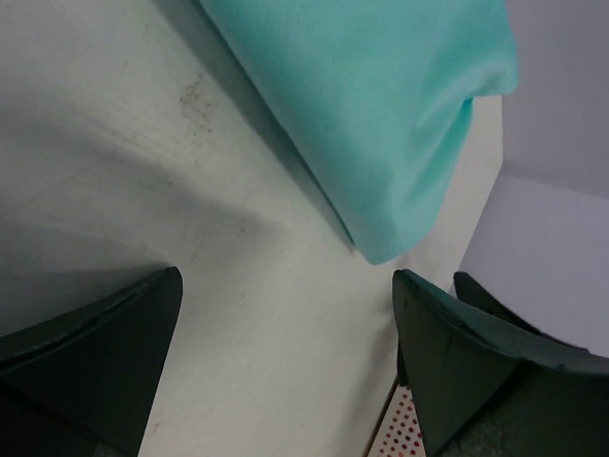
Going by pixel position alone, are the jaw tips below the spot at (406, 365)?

no

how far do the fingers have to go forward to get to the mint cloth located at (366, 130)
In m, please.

around 0.055 m

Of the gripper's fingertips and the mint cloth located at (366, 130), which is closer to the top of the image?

the mint cloth located at (366, 130)

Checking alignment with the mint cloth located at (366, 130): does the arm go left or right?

right

